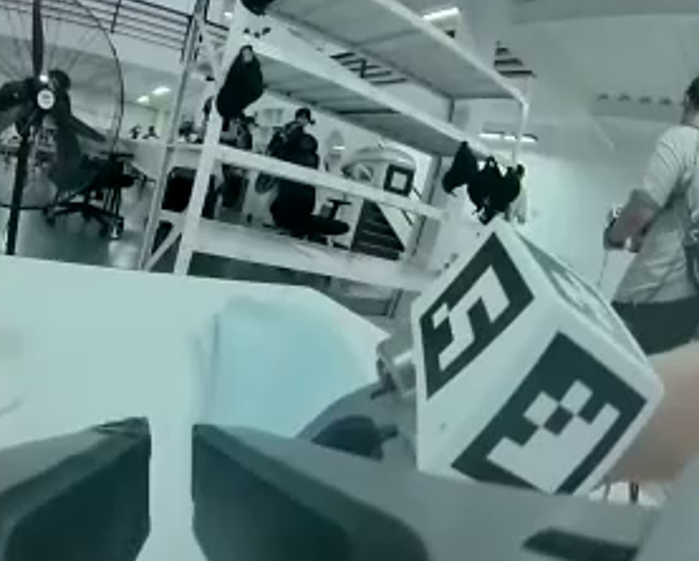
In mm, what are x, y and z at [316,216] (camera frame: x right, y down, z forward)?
(-266, -555, 3380)

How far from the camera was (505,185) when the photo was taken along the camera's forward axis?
239.6cm

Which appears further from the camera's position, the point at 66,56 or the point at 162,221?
the point at 162,221

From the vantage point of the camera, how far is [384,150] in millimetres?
2070

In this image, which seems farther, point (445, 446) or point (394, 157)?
point (394, 157)

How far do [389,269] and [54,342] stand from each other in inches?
86.70

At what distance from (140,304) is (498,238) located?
0.43m

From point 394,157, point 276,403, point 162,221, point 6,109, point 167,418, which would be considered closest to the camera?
point 167,418

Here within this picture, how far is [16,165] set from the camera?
0.92 m

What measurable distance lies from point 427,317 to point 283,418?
0.21m

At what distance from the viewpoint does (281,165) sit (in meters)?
1.47

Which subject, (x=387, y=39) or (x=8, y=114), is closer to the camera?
(x=8, y=114)

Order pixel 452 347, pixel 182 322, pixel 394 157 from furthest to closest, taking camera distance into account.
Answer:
1. pixel 394 157
2. pixel 182 322
3. pixel 452 347

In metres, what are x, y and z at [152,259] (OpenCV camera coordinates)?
(-0.943, -0.098, 1.703)

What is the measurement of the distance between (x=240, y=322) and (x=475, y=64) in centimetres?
213.9

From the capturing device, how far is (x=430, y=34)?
5.853 ft

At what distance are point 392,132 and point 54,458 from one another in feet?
8.43

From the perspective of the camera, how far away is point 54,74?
2.906 ft

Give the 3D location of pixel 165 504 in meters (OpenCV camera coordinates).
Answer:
(-0.096, 0.138, 0.195)

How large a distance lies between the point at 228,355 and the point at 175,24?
752.8 centimetres

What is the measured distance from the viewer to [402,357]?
0.18 metres

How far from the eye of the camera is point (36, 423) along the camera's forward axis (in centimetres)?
19.0

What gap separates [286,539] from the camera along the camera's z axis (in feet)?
0.28
